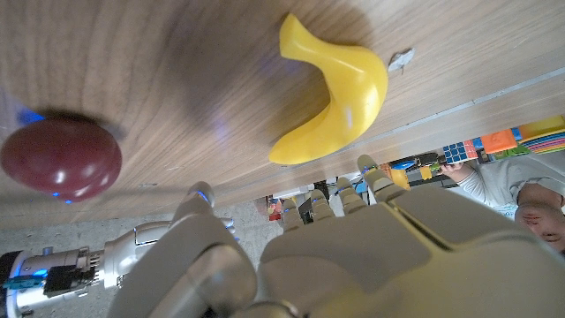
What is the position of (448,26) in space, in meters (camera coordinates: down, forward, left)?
(-0.076, 0.114, -0.096)

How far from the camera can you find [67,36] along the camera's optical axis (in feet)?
0.279

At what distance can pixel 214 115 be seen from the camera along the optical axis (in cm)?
16.2

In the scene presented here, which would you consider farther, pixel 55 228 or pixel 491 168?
pixel 491 168

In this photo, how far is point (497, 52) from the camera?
5.70 inches

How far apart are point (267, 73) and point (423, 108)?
192 millimetres

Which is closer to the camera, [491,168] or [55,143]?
[55,143]

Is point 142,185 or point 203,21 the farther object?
point 142,185

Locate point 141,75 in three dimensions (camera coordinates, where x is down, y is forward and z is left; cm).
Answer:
(-4.9, 11.1, 8.1)

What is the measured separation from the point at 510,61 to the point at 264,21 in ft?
0.674

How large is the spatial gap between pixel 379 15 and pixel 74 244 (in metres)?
0.926

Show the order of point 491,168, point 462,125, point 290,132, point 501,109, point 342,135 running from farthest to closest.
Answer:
point 491,168, point 462,125, point 501,109, point 290,132, point 342,135

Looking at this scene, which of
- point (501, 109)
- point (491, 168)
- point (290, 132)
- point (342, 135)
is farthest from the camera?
point (491, 168)

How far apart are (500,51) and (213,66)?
0.671 ft

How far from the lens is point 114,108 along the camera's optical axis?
13.4 cm

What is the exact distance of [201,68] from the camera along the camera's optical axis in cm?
11.4

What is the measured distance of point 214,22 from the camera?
89mm

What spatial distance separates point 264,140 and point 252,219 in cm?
97.9

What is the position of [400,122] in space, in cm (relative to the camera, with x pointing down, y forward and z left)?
(-5.4, 24.9, -14.9)

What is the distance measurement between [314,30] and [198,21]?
0.057 meters

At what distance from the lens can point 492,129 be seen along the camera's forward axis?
1.195 ft

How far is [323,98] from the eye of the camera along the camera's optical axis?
6.52 inches

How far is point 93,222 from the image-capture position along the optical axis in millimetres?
646
